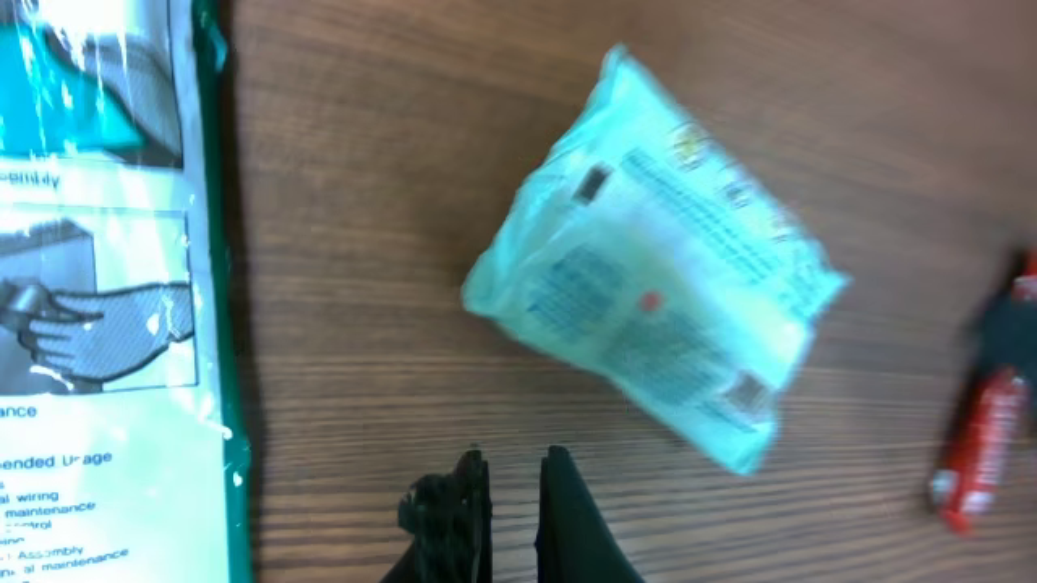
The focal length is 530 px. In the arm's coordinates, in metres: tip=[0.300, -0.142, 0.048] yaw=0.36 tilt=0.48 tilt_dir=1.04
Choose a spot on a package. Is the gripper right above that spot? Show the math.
Package: pixel (653, 274)
Going straight down, the gripper lands at: (434, 373)
Gap right in the image ≈ 0.058 m
Gap up in the image ≈ 0.031 m
Image right, in the arm's axes = (cos(yaw), sin(yaw)) = (cos(0.36), sin(0.36)) = (0.936, 0.352)
Image up, in the arm's axes = (-sin(yaw), cos(yaw)) = (-0.352, 0.936)
Move = gap right × image right + gap up × image up = 0.058 × (0.936, 0.352) + 0.031 × (-0.352, 0.936) = (0.043, 0.049) m
Goal = tip + move = (0.300, -0.142) + (0.043, 0.049) = (0.343, -0.093) m
Distance to move = √(0.043² + 0.049²) = 0.065 m
Lined up (within 0.02 m)? 0.065 ≥ 0.02, so no
